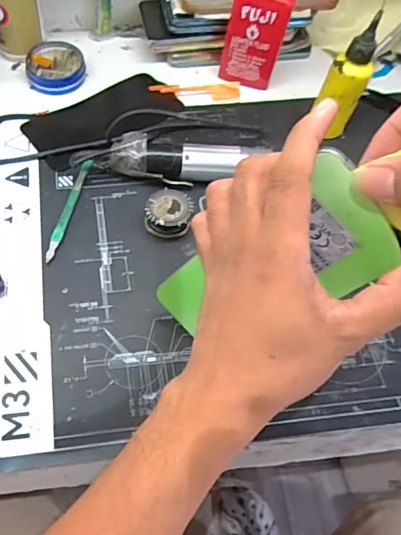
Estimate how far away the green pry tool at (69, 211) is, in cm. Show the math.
Edges: (90, 159), (46, 263)
Physical size across the view: about 10.0 cm
Size in pixels = sqrt((90 - 46)^2 + (263 - 159)^2) = 113 px
Focal length: about 480 px
Distance from the camera = focal length * physical size / size in pixels = 480 * 10.0 / 113 = 42.5 cm
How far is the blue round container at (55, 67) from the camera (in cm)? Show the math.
Edges: (25, 67), (86, 67)
Physical size across the view: about 6.6 cm
Size in pixels = 86 - 25 = 61 px
Distance from the camera = focal length * physical size / size in pixels = 480 * 6.6 / 61 = 51.9 cm
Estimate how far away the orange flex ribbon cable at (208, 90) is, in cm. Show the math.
Edges: (149, 90), (240, 88)
Physical size across the view: about 9.8 cm
Size in pixels = sqrt((240 - 149)^2 + (90 - 88)^2) = 91 px
Distance from the camera = focal length * physical size / size in pixels = 480 * 9.8 / 91 = 51.7 cm
